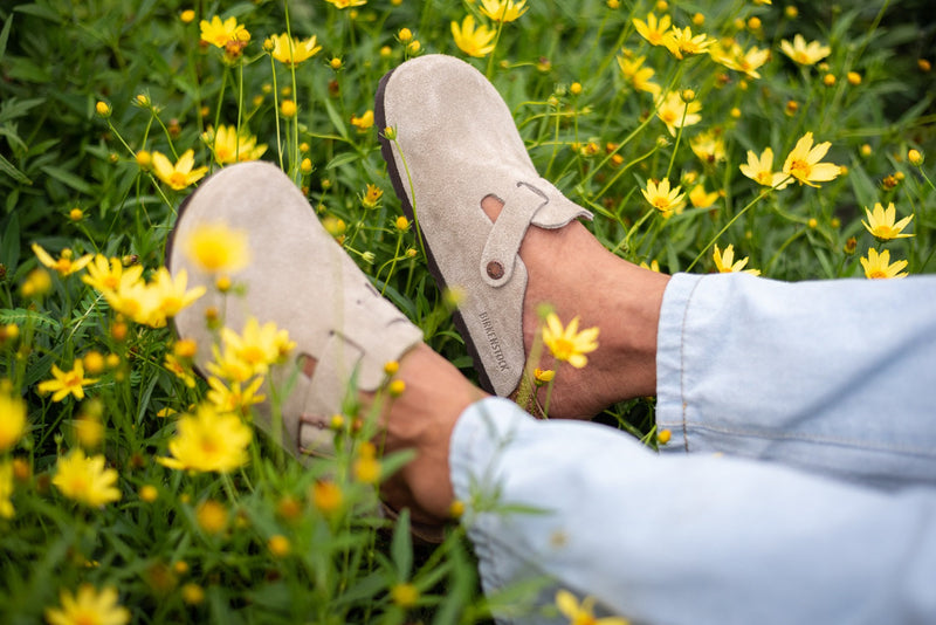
the green leaf @ [403, 545] camera depth - 0.590 metres
z offset the dark rubber sole @ [411, 217] from the yellow flower @ [208, 441] - 0.215 metres
the suede clog @ [452, 193] distance to camera - 0.784 metres
nearer the camera, the surface at [391, 392] or the clog strap @ [518, 221] - The surface at [391, 392]
the surface at [727, 376] distance from lens - 0.668 metres
est. distance the dark rubber sole @ [411, 217] to the clog strap @ [518, 221] - 0.086 metres
